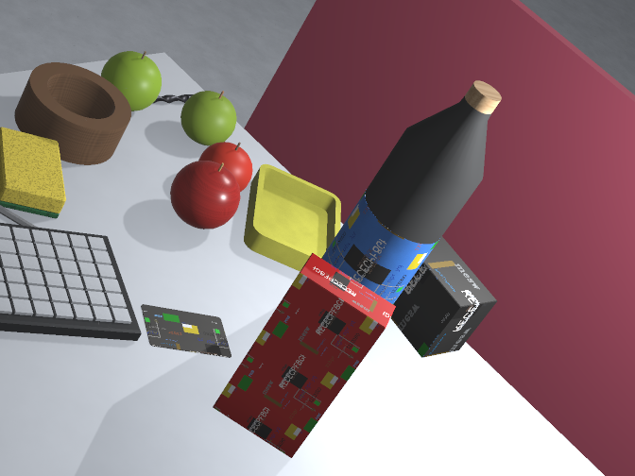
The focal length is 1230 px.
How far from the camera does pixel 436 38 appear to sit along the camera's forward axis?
1685 mm

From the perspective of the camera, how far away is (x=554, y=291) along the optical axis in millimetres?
1662

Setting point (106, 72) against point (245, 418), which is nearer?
point (245, 418)

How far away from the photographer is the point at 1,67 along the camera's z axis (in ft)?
8.379

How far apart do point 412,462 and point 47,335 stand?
372 millimetres

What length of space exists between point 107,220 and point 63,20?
1696mm

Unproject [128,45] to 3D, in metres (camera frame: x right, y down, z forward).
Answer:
(-0.444, -0.453, 2.880)

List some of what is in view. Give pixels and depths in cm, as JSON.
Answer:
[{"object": "tray", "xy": [289, 217], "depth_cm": 140.4}, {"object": "card", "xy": [185, 331], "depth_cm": 116.9}]

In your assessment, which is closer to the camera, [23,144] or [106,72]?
[23,144]

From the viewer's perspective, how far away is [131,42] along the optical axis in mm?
2897

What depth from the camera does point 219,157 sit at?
1338mm

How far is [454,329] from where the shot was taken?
1318 millimetres

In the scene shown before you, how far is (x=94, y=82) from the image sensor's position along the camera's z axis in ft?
4.371

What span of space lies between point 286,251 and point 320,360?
28.9 centimetres

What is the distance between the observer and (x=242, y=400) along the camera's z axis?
3.592ft

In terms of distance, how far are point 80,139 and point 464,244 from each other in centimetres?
65.4

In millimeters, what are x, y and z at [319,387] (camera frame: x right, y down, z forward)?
(2, 130, 1064)
